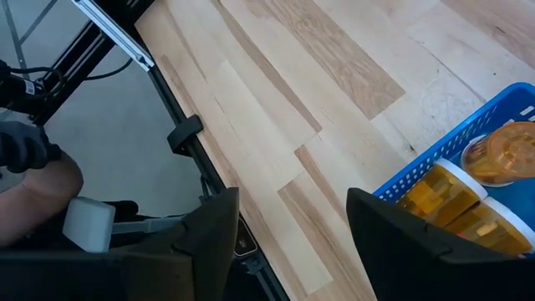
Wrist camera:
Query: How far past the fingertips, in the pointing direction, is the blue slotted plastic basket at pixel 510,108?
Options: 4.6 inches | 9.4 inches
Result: 4.6 inches
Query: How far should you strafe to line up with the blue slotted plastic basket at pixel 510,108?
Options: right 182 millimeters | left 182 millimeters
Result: right 182 millimeters
